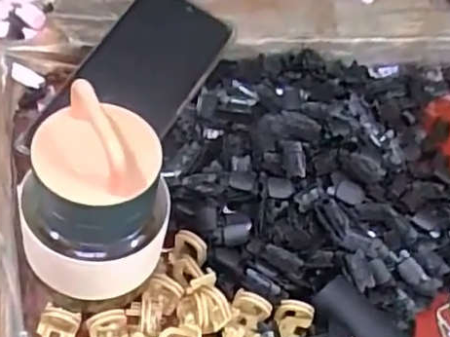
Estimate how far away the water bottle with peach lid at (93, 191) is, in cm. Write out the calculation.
Opposite edges: (87, 80), (87, 301)
Actual size ≈ 11.3 cm
Apparent size = 301 - 80 = 221 px
Focal length ≈ 610 px
Distance from the camera = focal length · actual size / apparent size = 610 · 11.3 / 221 = 31.2 cm
